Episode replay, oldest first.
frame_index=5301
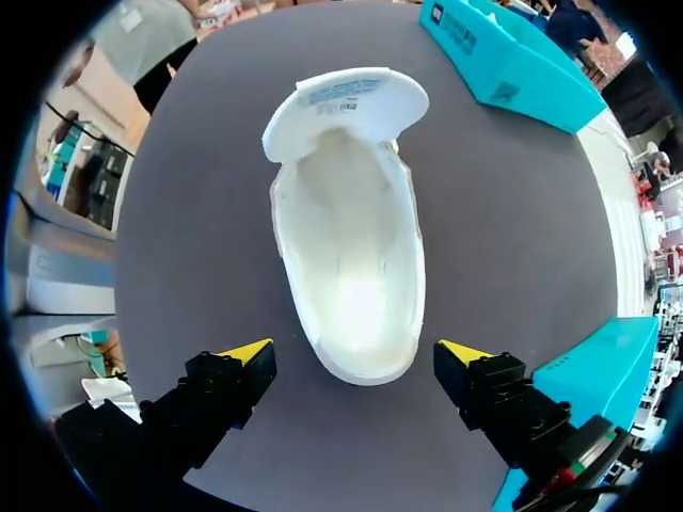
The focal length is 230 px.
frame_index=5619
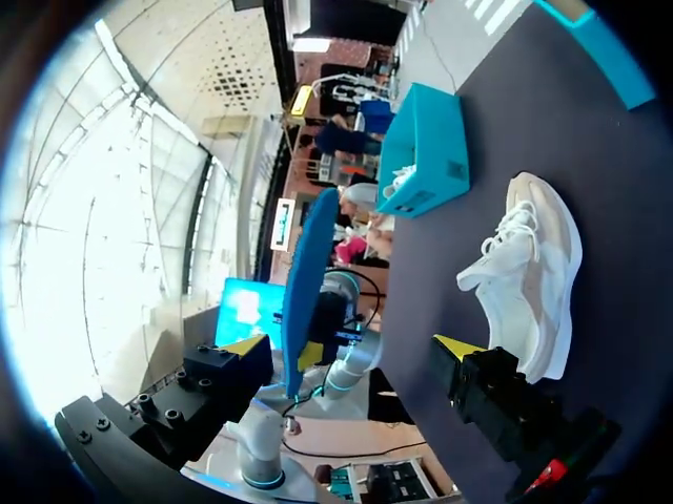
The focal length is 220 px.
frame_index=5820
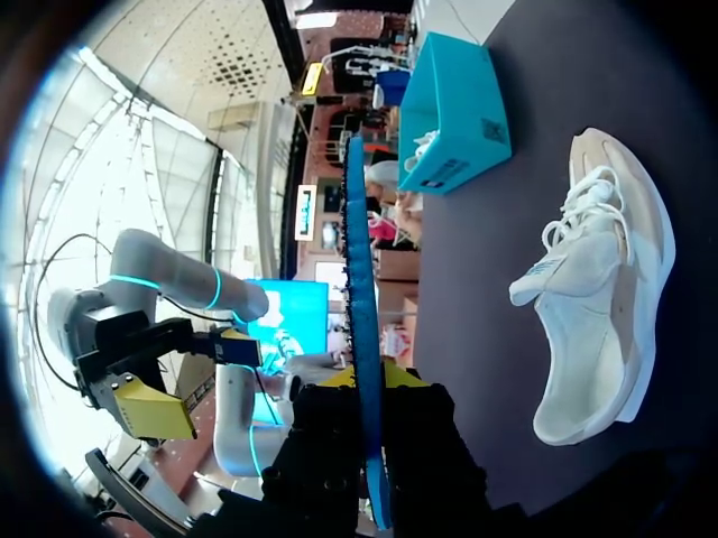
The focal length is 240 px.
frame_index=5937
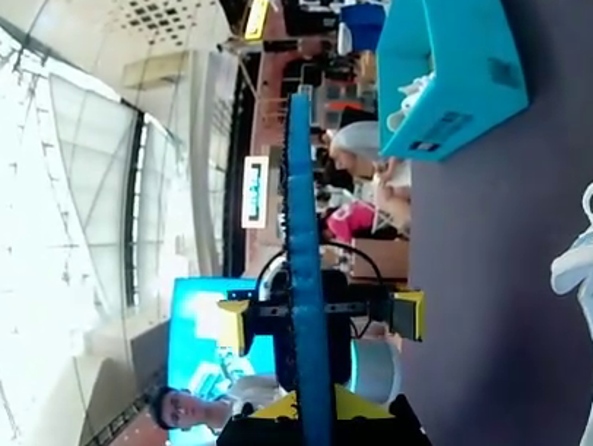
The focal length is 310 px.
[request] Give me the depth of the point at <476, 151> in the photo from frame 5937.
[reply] 46.6 cm.
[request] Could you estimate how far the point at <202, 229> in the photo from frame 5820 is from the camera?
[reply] 453.1 cm.
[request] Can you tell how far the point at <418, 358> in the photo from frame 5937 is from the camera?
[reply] 70.9 cm.
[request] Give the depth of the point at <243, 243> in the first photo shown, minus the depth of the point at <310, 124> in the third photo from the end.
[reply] -534.1 cm.
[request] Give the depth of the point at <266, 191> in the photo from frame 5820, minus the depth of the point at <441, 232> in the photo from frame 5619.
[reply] 489.0 cm.
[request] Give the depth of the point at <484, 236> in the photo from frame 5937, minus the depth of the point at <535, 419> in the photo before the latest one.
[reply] 30.7 cm.
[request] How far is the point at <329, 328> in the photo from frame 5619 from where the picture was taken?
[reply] 31.6 cm.
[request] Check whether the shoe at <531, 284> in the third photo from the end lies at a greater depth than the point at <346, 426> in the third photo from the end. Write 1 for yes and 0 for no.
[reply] 0
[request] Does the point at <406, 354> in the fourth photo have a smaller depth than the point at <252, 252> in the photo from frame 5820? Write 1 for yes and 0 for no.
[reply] 1
